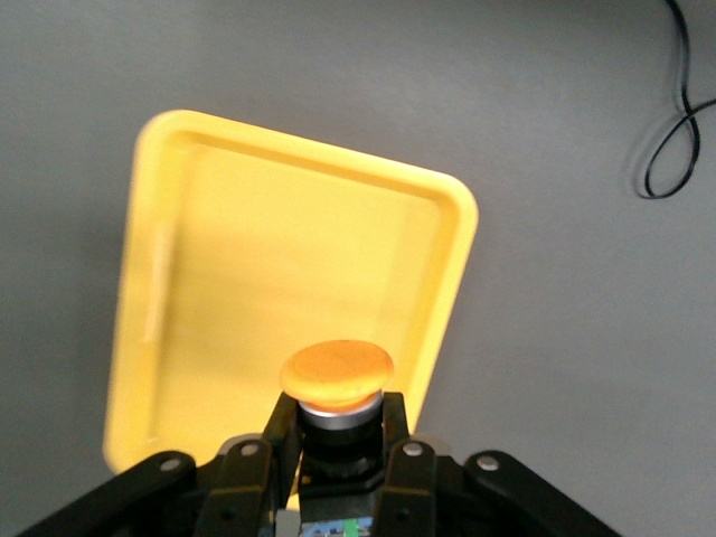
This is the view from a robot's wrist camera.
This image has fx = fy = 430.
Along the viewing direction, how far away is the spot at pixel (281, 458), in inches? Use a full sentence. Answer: From the lens, the spot at pixel (281, 458) is about 5.0 in away.
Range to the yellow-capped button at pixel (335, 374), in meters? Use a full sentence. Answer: From where the picture was taken, the yellow-capped button at pixel (335, 374) is about 0.143 m away.
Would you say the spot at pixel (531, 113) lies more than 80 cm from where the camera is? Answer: No
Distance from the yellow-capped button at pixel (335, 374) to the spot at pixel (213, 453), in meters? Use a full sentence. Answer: Taking depth into account, the spot at pixel (213, 453) and the yellow-capped button at pixel (335, 374) are 0.344 m apart.
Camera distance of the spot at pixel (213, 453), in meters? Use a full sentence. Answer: The distance between the lens and the spot at pixel (213, 453) is 0.423 m.
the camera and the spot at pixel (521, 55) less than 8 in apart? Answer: No
